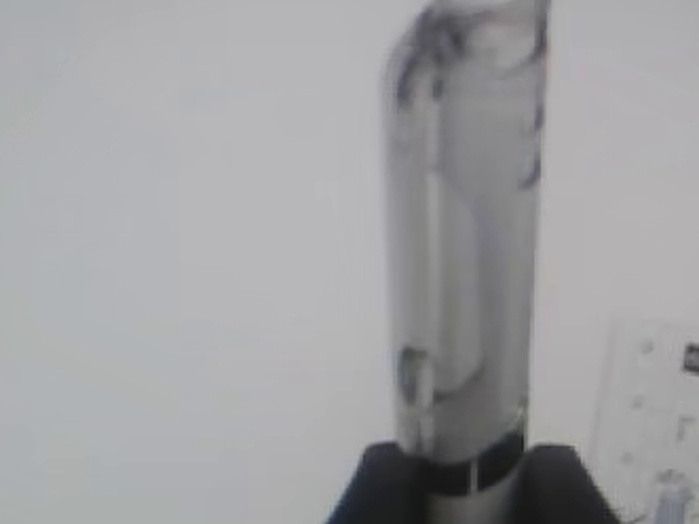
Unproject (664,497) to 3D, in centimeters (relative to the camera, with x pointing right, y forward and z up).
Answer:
(5.0, 16.3, -3.8)

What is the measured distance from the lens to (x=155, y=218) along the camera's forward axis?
1.612ft

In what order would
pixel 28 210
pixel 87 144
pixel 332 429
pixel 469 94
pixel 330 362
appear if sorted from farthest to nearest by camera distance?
pixel 87 144 > pixel 28 210 > pixel 330 362 > pixel 332 429 > pixel 469 94

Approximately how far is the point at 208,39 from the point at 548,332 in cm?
35.5

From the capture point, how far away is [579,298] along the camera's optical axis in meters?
0.44

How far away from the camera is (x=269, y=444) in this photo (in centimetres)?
36.6

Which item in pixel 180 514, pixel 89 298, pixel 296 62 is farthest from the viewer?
pixel 296 62

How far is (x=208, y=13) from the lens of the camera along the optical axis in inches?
28.23

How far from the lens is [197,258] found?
1.520ft

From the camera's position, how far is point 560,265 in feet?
1.51

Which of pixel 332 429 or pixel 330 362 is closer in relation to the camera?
pixel 332 429

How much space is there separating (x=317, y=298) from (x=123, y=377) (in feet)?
0.28

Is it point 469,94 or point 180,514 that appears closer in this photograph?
point 469,94

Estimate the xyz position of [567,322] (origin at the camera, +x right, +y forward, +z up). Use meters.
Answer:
(0.090, 0.426, -0.025)

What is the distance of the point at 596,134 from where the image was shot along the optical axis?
1.877 ft

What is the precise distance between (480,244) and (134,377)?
31.7 cm

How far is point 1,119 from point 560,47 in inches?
13.64

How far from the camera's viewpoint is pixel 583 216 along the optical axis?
0.50 metres

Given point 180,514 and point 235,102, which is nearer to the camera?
point 180,514

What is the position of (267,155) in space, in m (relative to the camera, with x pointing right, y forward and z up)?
(-0.042, 0.546, 0.056)

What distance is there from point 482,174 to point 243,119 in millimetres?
497

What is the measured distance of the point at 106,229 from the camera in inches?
19.06

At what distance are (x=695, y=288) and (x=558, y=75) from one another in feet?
0.76
